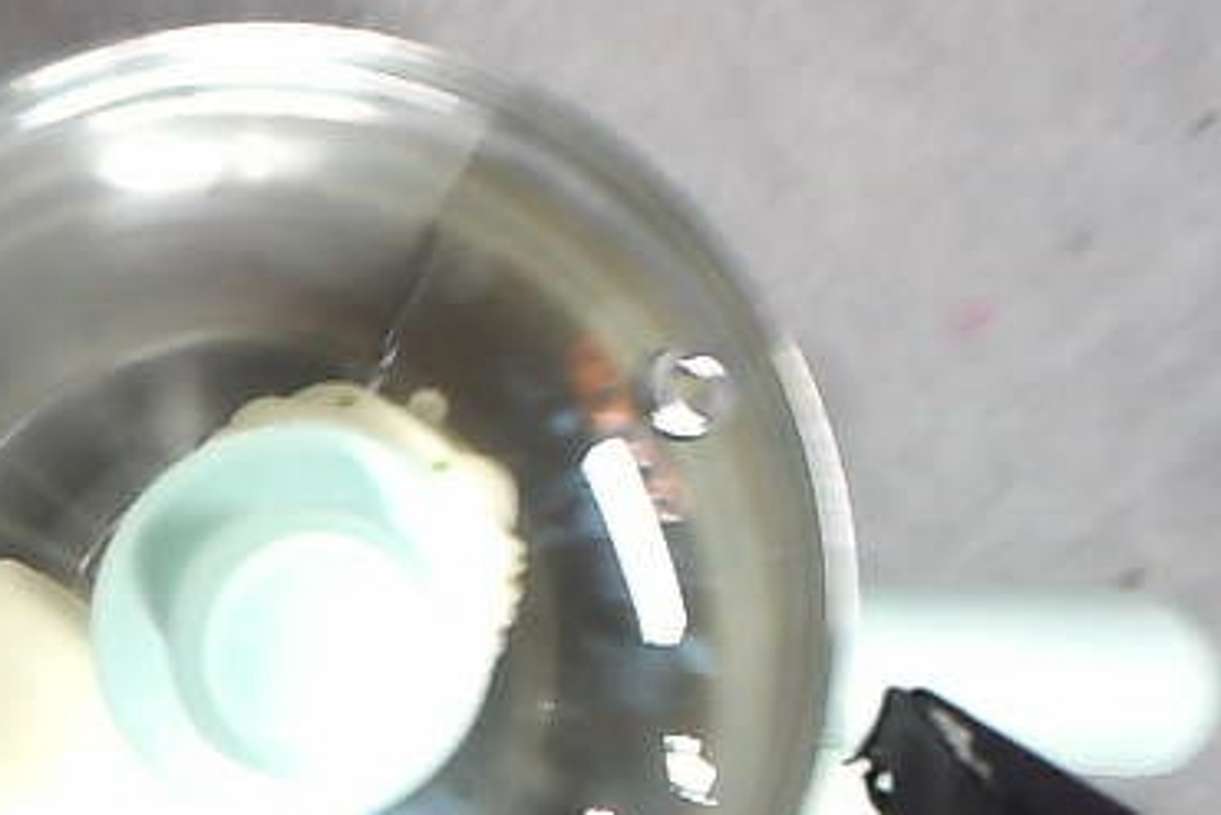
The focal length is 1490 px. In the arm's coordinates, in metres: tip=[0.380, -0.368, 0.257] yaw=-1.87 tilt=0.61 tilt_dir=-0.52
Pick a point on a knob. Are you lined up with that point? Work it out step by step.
Knob: at (315, 615)
Spot straight below the gripper: (360, 743)
Offset right in the picture ≈ -0.005 m
Offset up in the picture ≈ 0.013 m
Picture right, in the arm's axes = (cos(yaw), sin(yaw)) = (cos(-1.87), sin(-1.87)) = (-0.295, -0.956)
Picture up, in the arm's axes = (-sin(yaw), cos(yaw)) = (0.956, -0.295)
Move = offset right × picture right + offset up × picture up = -0.005 × (-0.295, -0.956) + 0.013 × (0.956, -0.295) = (0.014, 0.001) m
Target = tip + move = (0.380, -0.368) + (0.014, 0.001) = (0.394, -0.367) m
Length of the move = √(0.014² + 0.001²) = 0.014 m
Lined up (within 0.02 m)? 0.014 < 0.02, so yes
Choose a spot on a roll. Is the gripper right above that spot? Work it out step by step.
Roll: at (34, 767)
Spot straight below the gripper: (360, 743)
Offset right in the picture ≈ -0.040 m
Offset up in the picture ≈ -0.003 m
Picture right, in the arm's axes = (cos(yaw), sin(yaw)) = (cos(-1.87), sin(-1.87)) = (-0.295, -0.956)
Picture up, in the arm's axes = (-sin(yaw), cos(yaw)) = (0.956, -0.295)
Move = offset right × picture right + offset up × picture up = -0.040 × (-0.295, -0.956) + (-0.003) × (0.956, -0.295) = (0.009, 0.039) m
Target = tip + move = (0.380, -0.368) + (0.009, 0.039) = (0.389, -0.329) m
Length of the move = √(0.009² + 0.039²) = 0.040 m
Lined up (within 0.02 m)? 0.040 ≥ 0.02, so no
